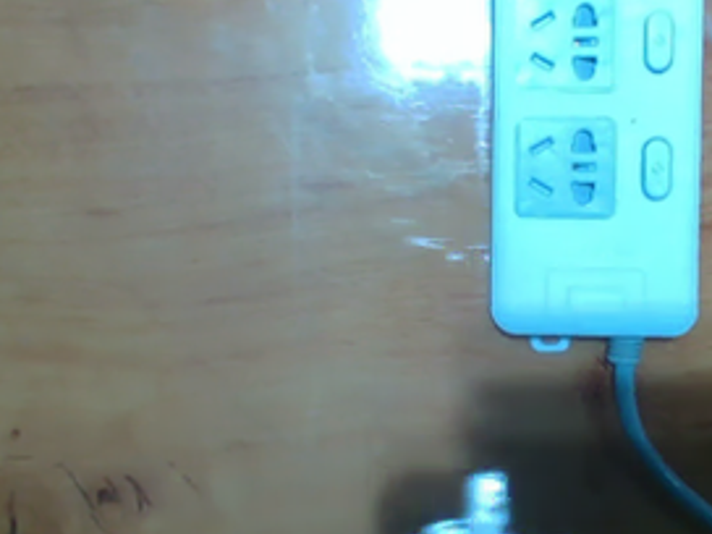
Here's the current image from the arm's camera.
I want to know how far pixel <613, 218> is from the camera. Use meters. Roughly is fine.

I'd estimate 0.39 meters.

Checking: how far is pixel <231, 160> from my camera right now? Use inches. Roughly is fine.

The camera is 17 inches from pixel <231, 160>.

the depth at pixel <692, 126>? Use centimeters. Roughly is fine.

Estimated at 38 centimeters.

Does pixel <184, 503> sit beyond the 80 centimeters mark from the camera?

No.

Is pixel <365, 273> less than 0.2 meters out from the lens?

No.

